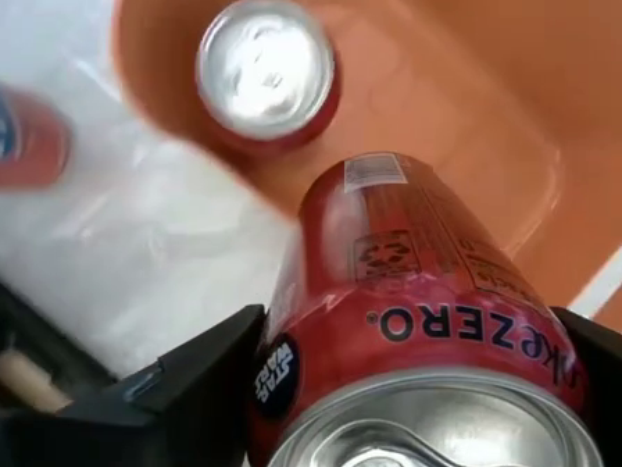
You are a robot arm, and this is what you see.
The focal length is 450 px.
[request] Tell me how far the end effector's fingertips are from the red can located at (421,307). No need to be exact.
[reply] 4 cm
